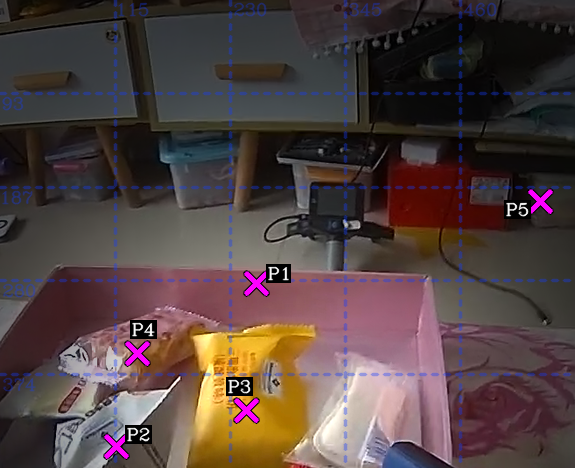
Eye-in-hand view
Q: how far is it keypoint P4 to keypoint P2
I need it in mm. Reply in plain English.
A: 83 mm
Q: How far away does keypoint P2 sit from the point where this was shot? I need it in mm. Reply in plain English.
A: Estimated at 272 mm.
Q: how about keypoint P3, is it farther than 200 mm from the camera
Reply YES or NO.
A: YES
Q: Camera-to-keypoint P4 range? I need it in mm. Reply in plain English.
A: It's roughly 350 mm from the lens.
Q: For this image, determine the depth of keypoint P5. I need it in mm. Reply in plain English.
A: Estimated at 1157 mm.
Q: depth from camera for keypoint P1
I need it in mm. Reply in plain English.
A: Close to 420 mm.
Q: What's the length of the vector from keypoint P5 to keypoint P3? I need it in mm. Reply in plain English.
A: Around 988 mm, point to point.
